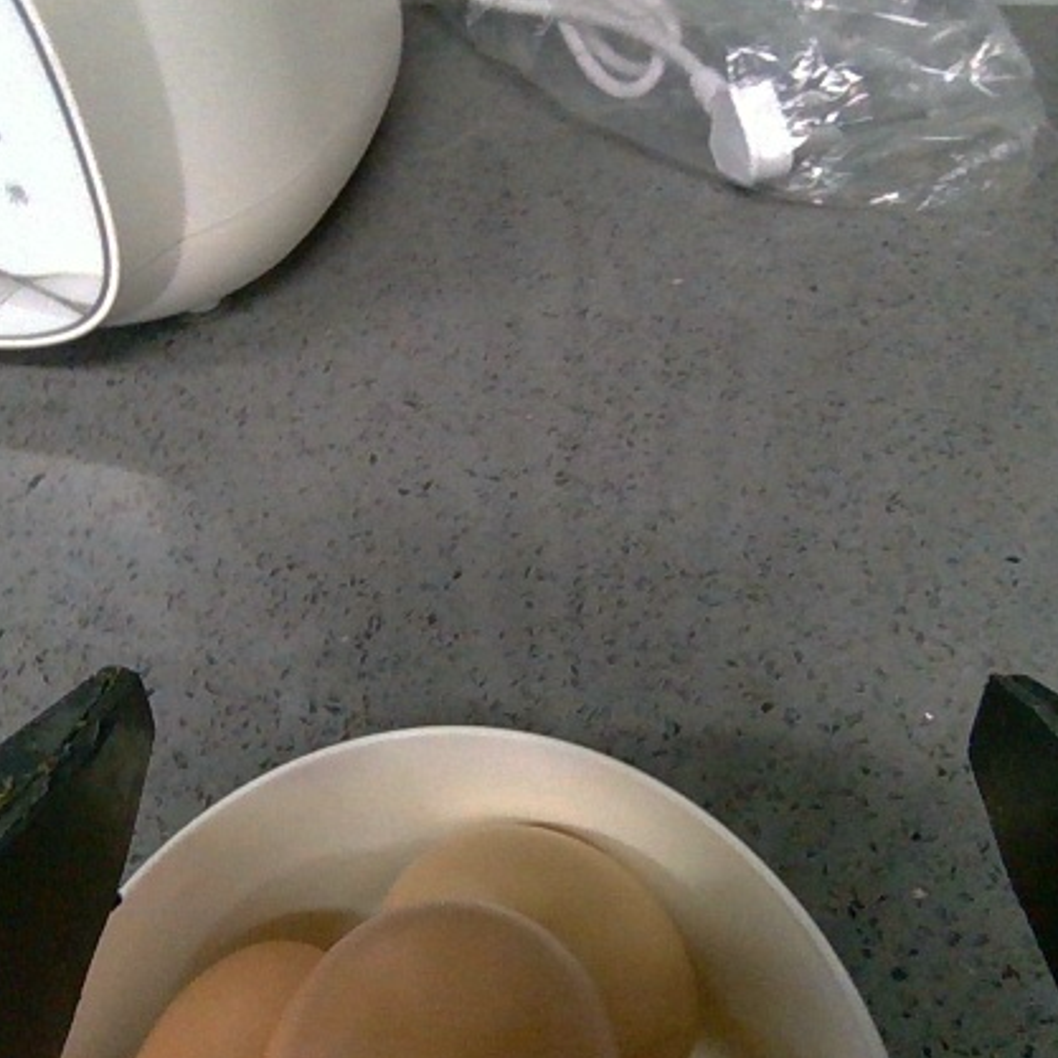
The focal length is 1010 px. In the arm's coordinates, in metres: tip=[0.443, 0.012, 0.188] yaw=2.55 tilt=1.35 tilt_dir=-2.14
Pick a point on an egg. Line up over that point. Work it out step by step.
Egg: pixel (544, 874)
Going straight down, the gripper lands at: (570, 949)
Gap right in the image ≈ -0.003 m
Gap up in the image ≈ 0.012 m
Image right, in the arm's axes = (cos(yaw), sin(yaw)) = (cos(2.55), sin(2.55)) = (-0.830, 0.558)
Image up, in the arm's axes = (-sin(yaw), cos(yaw)) = (-0.558, -0.830)
Move = gap right × image right + gap up × image up = -0.003 × (-0.830, 0.558) + 0.012 × (-0.558, -0.830) = (-0.004, -0.012) m
Target = tip + move = (0.443, 0.012) + (-0.004, -0.012) = (0.439, 0.000) m
Length of the move = √((-0.004)² + (-0.012)²) = 0.013 m
Lined up before the move (within 0.02 m)? 0.013 < 0.02, so yes
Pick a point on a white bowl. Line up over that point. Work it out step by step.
White bowl: pixel (300, 848)
Going straight down, the gripper lands at: (570, 949)
Gap right in the image ≈ -0.043 m
Gap up in the image ≈ 0.021 m
Image right, in the arm's axes = (cos(yaw), sin(yaw)) = (cos(2.55), sin(2.55)) = (-0.830, 0.558)
Image up, in the arm's axes = (-sin(yaw), cos(yaw)) = (-0.558, -0.830)
Move = gap right × image right + gap up × image up = -0.043 × (-0.830, 0.558) + 0.021 × (-0.558, -0.830) = (0.024, -0.041) m
Target = tip + move = (0.443, 0.012) + (0.024, -0.041) = (0.467, -0.029) m
Length of the move = √(0.024² + (-0.041)²) = 0.048 m
Lined up before the move (within 0.02 m)? 0.048 ≥ 0.02, so no
